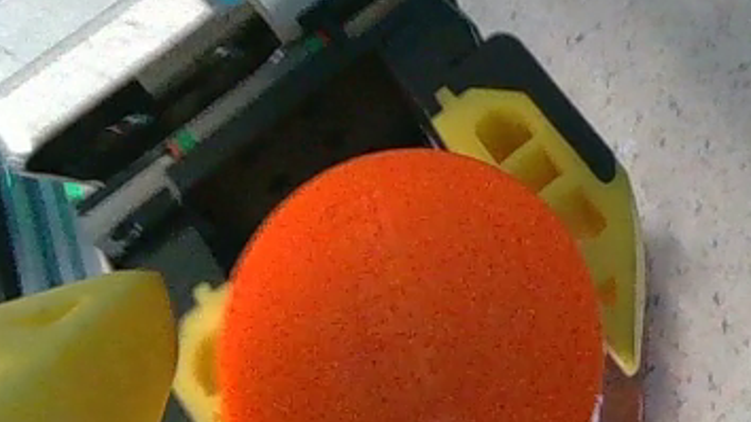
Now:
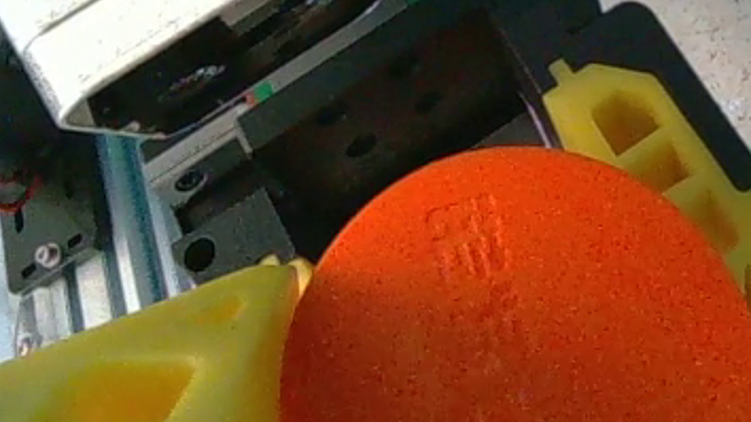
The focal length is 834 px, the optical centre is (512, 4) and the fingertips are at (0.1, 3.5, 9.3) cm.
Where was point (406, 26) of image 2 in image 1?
[308, 72]
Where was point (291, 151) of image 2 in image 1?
[217, 192]
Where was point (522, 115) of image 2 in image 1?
[421, 141]
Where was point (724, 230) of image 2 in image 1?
[593, 219]
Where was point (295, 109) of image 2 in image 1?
[217, 153]
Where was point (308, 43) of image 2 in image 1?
[221, 91]
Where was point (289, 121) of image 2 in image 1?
[211, 162]
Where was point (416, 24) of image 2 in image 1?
[318, 69]
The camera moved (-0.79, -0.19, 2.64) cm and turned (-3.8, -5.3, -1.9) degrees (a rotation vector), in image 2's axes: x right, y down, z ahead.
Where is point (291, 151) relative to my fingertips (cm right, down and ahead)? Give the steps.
In image 1: (217, 192)
Lens distortion: small
Without the rotation = (217, 192) rotated by (3.8, 5.3, 1.9) degrees = (299, 122)
Disparity in y = 122 - 151 = -29 px
Pixels from centre = 122 - 4 = 118 px
Depth = (focal length * move down - pixels from centre * move ahead) / disparity = (834 * (-0.19) - 118 * 2.64) / (-29) = (-158.46 - 311.52) / (-29) = -469.98 / (-29) = 16.2 cm
Right of the camera = (x - centre x) * depth / focal length = (291 - 512) * 16.2 / 834 = -4.3 cm
Down from the camera = (y - centre y) * depth / focal length = (151 - 4) * 16.2 / 834 = 2.9 cm
Offset = (right, down, depth) - fingertips = (-4.3, 2.9, 16.2) - (0.1, 3.5, 9.3) = (-4.4, -0.6, 6.9) cm
Would the fingertips close on that exact spot? no
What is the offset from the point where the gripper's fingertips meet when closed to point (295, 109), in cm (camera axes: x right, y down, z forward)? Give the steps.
In image 1: (217, 153)
Lens distortion: small
Without the rotation = (217, 153) rotated by (3.8, 5.3, 1.9) degrees = (300, 85)
Disparity in y = 85 - 109 = -24 px
Pixels from centre = 85 - 4 = 81 px
Depth = (focal length * move down - pixels from centre * move ahead) / disparity = (834 * (-0.19) - 81 * 2.64) / (-24) = (-158.46 - 213.84) / (-24) = -372.3 / (-24) = 15.5 cm
Right of the camera = (x - centre x) * depth / focal length = (295 - 512) * 15.5 / 834 = -4.0 cm
Down from the camera = (y - centre y) * depth / focal length = (109 - 4) * 15.5 / 834 = 2.0 cm
Offset = (right, down, depth) - fingertips = (-4.0, 2.0, 15.5) - (0.1, 3.5, 9.3) = (-4.1, -1.5, 6.2) cm
Would the fingertips close on that exact spot? no
